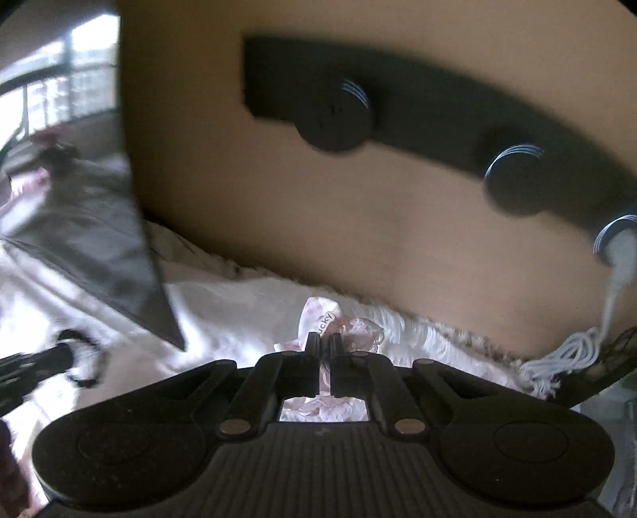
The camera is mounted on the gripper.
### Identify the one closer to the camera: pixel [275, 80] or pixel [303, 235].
pixel [275, 80]

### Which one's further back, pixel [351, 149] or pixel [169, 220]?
pixel [169, 220]

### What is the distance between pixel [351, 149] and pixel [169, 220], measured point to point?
0.298 meters

